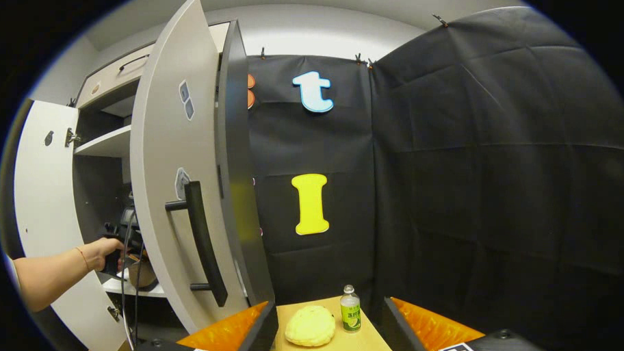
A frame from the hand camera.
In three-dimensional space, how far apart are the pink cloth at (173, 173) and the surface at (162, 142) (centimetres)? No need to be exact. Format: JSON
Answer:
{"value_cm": null}
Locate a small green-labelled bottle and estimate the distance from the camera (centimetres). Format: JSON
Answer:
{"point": [350, 309], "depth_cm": 56}
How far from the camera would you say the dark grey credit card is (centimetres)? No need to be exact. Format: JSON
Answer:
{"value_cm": null}
